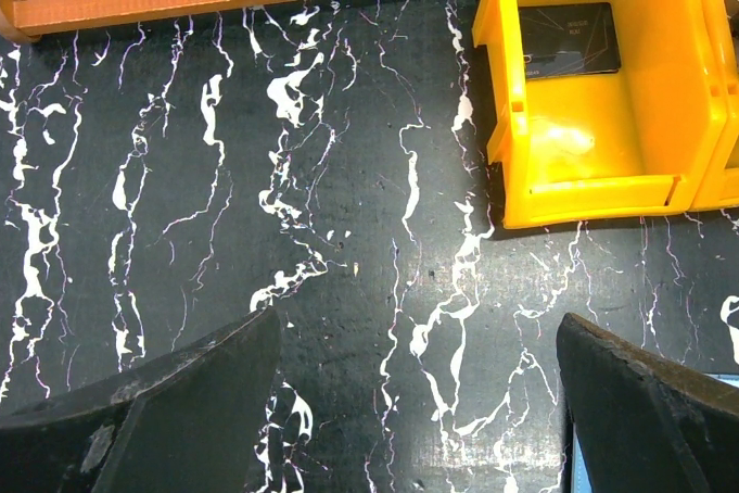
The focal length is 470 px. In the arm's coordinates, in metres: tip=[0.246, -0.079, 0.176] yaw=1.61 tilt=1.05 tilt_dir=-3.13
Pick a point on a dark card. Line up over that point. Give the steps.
Dark card: at (567, 32)
Going straight down, the gripper lands at: (405, 334)
Gap right in the picture ≈ 0.116 m
Gap up in the picture ≈ 0.219 m
Picture right, in the arm's axes = (cos(yaw), sin(yaw)) = (cos(1.61), sin(1.61)) = (-0.039, 0.999)
Picture up, in the arm's axes = (-sin(yaw), cos(yaw)) = (-0.999, -0.039)
Move = gap right × picture right + gap up × picture up = 0.116 × (-0.039, 0.999) + 0.219 × (-0.999, -0.039) = (-0.223, 0.107) m
New position = tip + move = (0.246, -0.079) + (-0.223, 0.107) = (0.023, 0.028) m
Length of the move = √((-0.223)² + 0.107²) = 0.247 m
Lined up before the move (within 0.02 m)? 0.247 ≥ 0.02, so no
